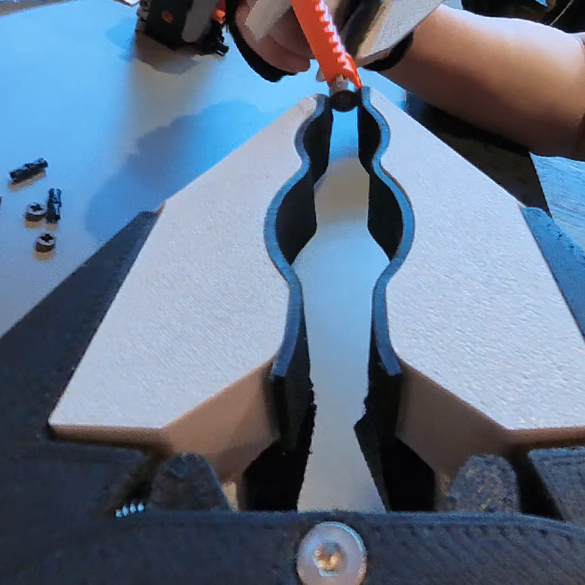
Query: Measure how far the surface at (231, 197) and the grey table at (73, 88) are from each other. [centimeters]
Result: 26.0 cm.
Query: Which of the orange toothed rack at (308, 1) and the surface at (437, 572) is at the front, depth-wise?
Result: The surface at (437, 572).
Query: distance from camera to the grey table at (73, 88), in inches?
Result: 12.4 in.
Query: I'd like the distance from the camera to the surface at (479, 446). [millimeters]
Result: 68 mm.
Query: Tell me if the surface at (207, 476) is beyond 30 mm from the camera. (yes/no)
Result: Yes.
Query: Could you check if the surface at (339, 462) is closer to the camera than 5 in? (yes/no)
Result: No.
